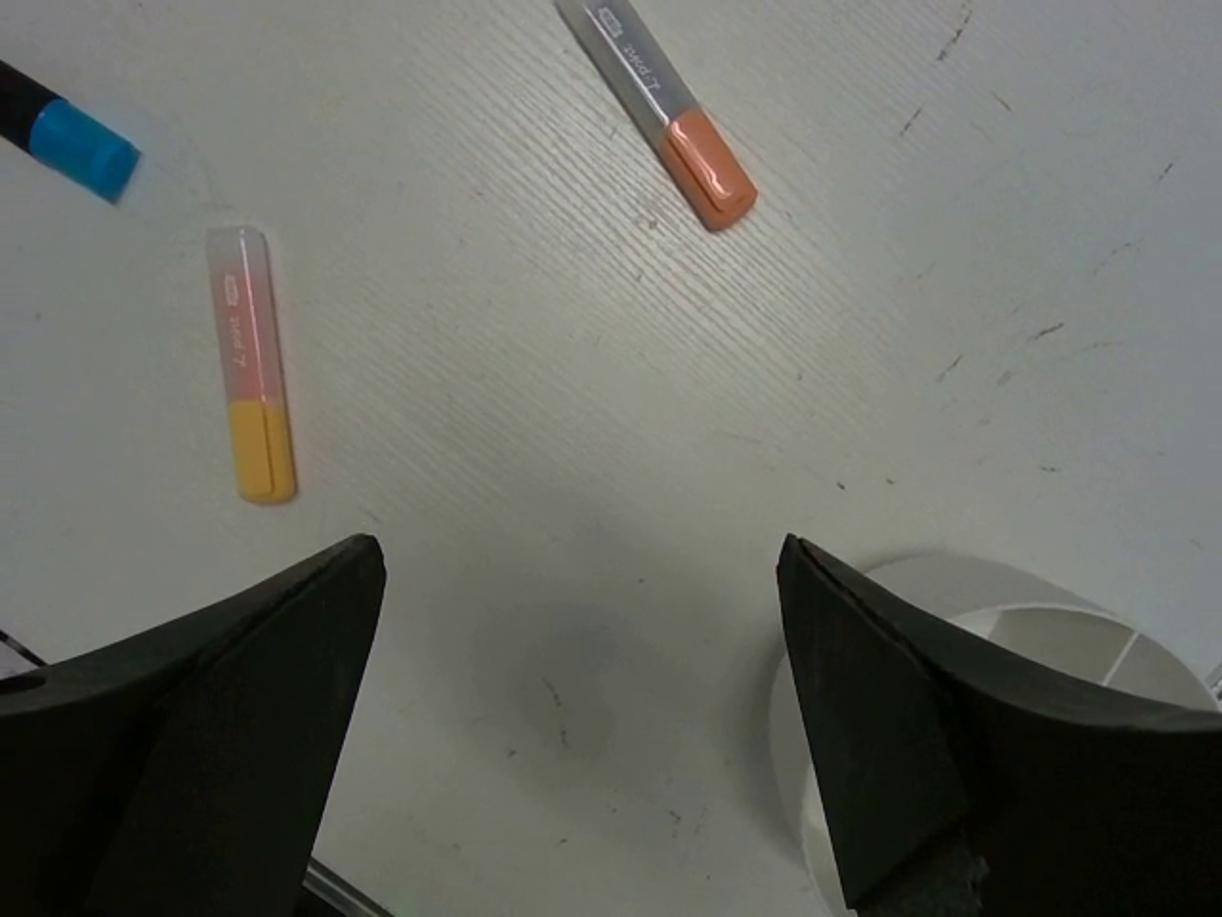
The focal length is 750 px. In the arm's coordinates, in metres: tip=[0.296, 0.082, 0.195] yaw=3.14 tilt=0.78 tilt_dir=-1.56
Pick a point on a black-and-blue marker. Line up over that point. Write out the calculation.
Black-and-blue marker: pixel (41, 123)
Where the gripper would land: (604, 462)
Offset right in the picture ≈ -0.230 m
Offset up in the picture ≈ 0.139 m
Picture right, in the arm's axes = (cos(yaw), sin(yaw)) = (cos(3.14), sin(3.14)) = (-1.000, 0.002)
Picture up, in the arm's axes = (-sin(yaw), cos(yaw)) = (-0.002, -1.000)
Move = offset right × picture right + offset up × picture up = -0.230 × (-1.000, 0.002) + 0.139 × (-0.002, -1.000) = (0.230, -0.139) m
New position = tip + move = (0.296, 0.082) + (0.230, -0.139) = (0.526, -0.057) m
Distance to move = √(0.230² + (-0.139)²) = 0.269 m
Lined up before the move (within 0.02 m)? 0.269 ≥ 0.02, so no
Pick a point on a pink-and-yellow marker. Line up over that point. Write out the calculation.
Pink-and-yellow marker: pixel (239, 268)
Where the gripper would land: (604, 462)
Offset right in the picture ≈ -0.154 m
Offset up in the picture ≈ 0.083 m
Picture right, in the arm's axes = (cos(yaw), sin(yaw)) = (cos(3.14), sin(3.14)) = (-1.000, 0.002)
Picture up, in the arm's axes = (-sin(yaw), cos(yaw)) = (-0.002, -1.000)
Move = offset right × picture right + offset up × picture up = -0.154 × (-1.000, 0.002) + 0.083 × (-0.002, -1.000) = (0.154, -0.083) m
New position = tip + move = (0.296, 0.082) + (0.154, -0.083) = (0.450, -0.001) m
Distance to move = √(0.154² + (-0.083)²) = 0.175 m
Lined up before the move (within 0.02 m)? 0.175 ≥ 0.02, so no
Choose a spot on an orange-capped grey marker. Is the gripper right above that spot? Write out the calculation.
Orange-capped grey marker: pixel (655, 86)
Where the gripper would land: (604, 462)
Offset right in the picture ≈ 0.021 m
Offset up in the picture ≈ 0.153 m
Picture right, in the arm's axes = (cos(yaw), sin(yaw)) = (cos(3.14), sin(3.14)) = (-1.000, 0.002)
Picture up, in the arm's axes = (-sin(yaw), cos(yaw)) = (-0.002, -1.000)
Move = offset right × picture right + offset up × picture up = 0.021 × (-1.000, 0.002) + 0.153 × (-0.002, -1.000) = (-0.021, -0.153) m
New position = tip + move = (0.296, 0.082) + (-0.021, -0.153) = (0.275, -0.071) m
Distance to move = √((-0.021)² + (-0.153)²) = 0.154 m
Lined up (within 0.02 m)? 0.154 ≥ 0.02, so no
